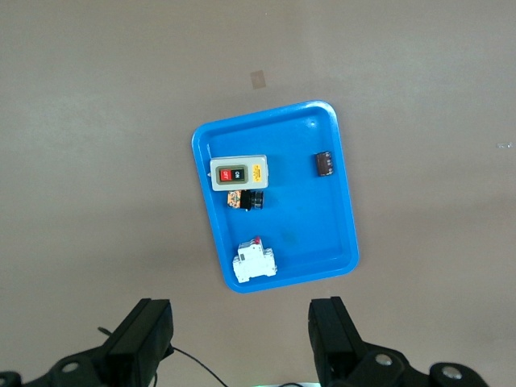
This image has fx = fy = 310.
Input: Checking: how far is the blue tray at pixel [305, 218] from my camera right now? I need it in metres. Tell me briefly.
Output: In camera coordinates, the blue tray at pixel [305, 218] has a depth of 0.611 m.
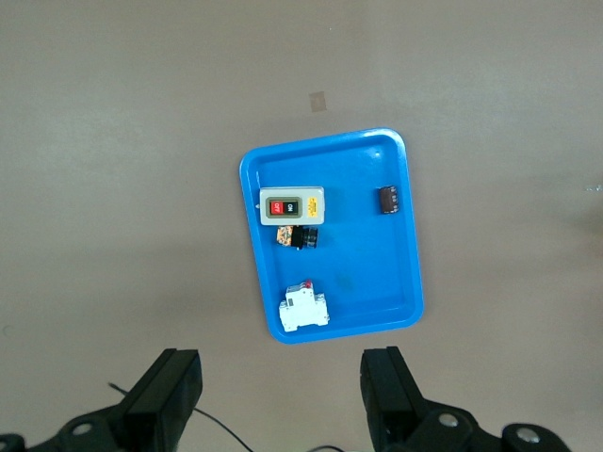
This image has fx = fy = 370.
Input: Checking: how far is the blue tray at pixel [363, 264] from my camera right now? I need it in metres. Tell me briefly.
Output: In camera coordinates, the blue tray at pixel [363, 264] has a depth of 0.625 m.
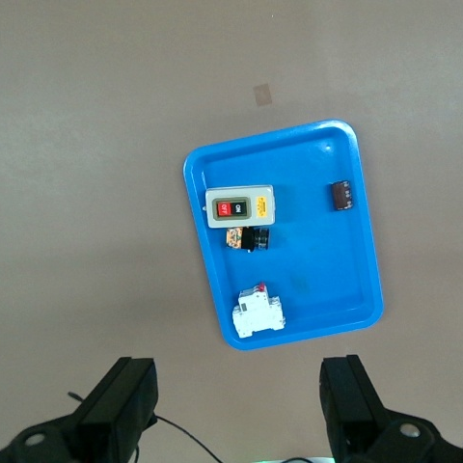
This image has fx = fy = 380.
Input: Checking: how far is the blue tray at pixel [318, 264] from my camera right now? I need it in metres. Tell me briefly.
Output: In camera coordinates, the blue tray at pixel [318, 264] has a depth of 0.612 m.
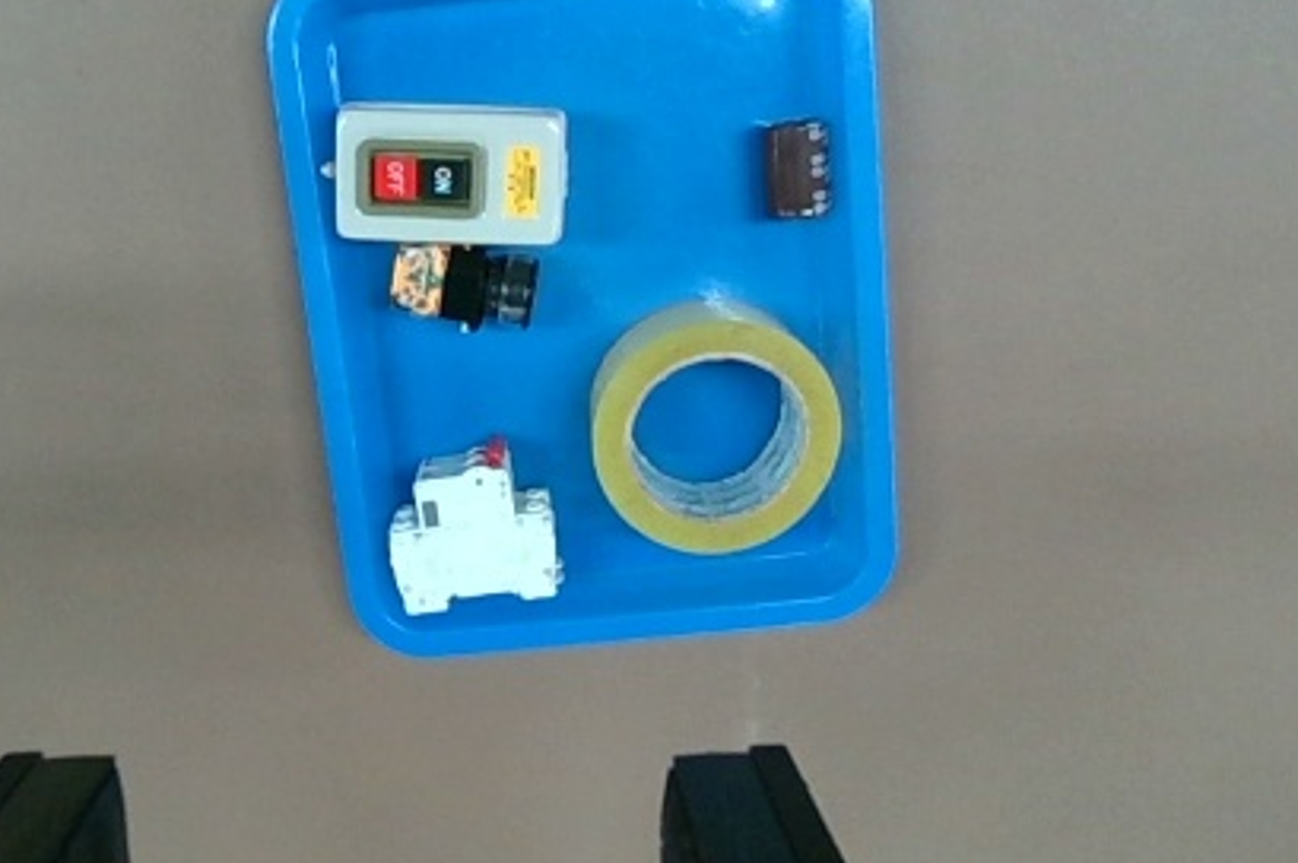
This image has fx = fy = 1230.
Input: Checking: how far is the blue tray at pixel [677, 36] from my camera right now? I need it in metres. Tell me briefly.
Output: In camera coordinates, the blue tray at pixel [677, 36] has a depth of 0.558 m.
